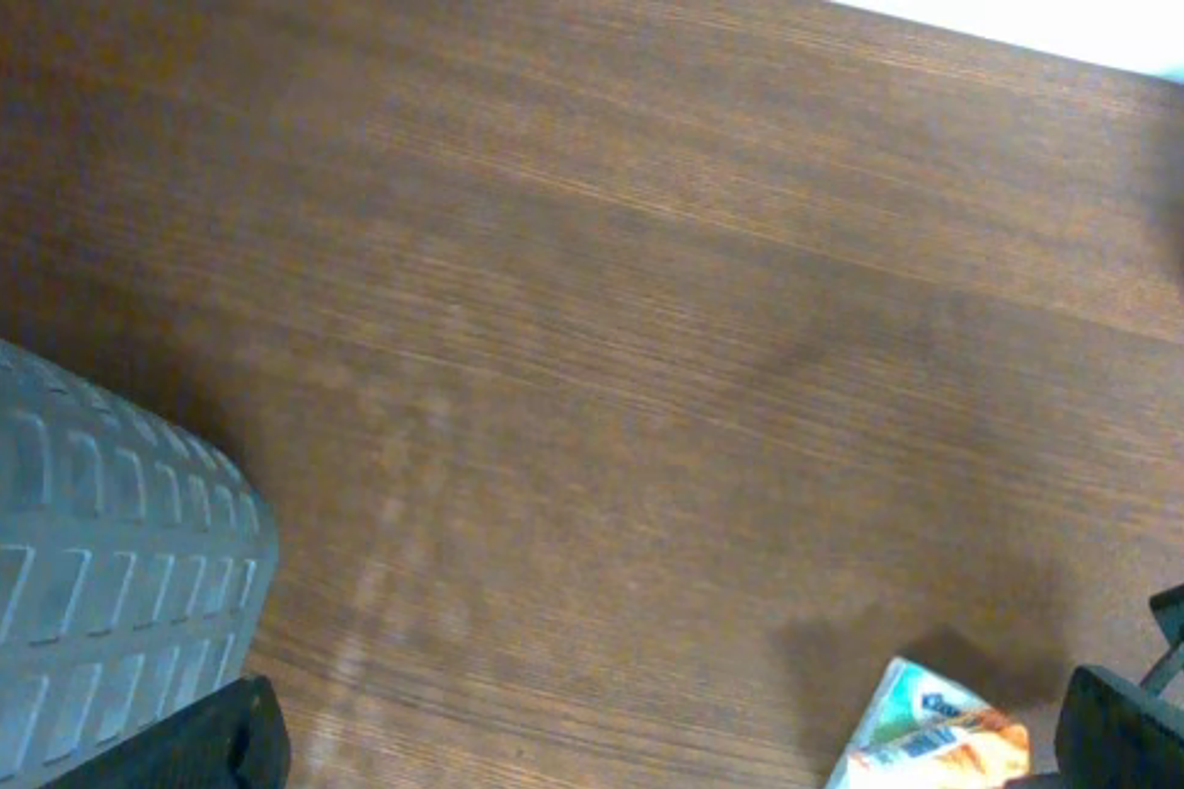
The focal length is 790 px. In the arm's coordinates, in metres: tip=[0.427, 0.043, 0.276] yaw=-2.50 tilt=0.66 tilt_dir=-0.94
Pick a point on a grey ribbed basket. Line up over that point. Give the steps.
Grey ribbed basket: at (90, 533)
Where the gripper would land: (668, 629)
Offset right in the picture ≈ -0.167 m
Offset up in the picture ≈ 0.031 m
Picture right, in the arm's axes = (cos(yaw), sin(yaw)) = (cos(-2.50), sin(-2.50)) = (-0.801, -0.598)
Picture up, in the arm's axes = (-sin(yaw), cos(yaw)) = (0.598, -0.801)
Move = offset right × picture right + offset up × picture up = -0.167 × (-0.801, -0.598) + 0.031 × (0.598, -0.801) = (0.152, 0.075) m
Target = tip + move = (0.427, 0.043) + (0.152, 0.075) = (0.579, 0.118) m
Length of the move = √(0.152² + 0.075²) = 0.169 m
Lined up before the move (within 0.02 m)? 0.169 ≥ 0.02, so no
